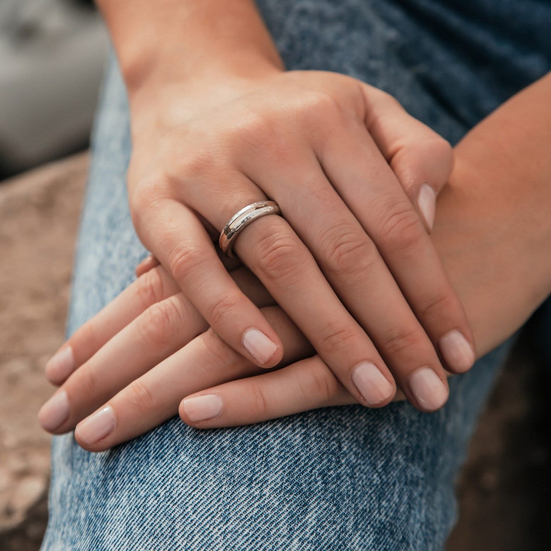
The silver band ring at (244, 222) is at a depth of 21.5cm.
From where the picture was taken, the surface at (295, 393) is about 21.4cm away.
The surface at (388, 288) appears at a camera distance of 21.7cm.
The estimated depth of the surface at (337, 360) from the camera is 21.4cm.
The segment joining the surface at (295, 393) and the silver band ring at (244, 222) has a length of 4.8cm.
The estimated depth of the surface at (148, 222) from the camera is 22.6cm.
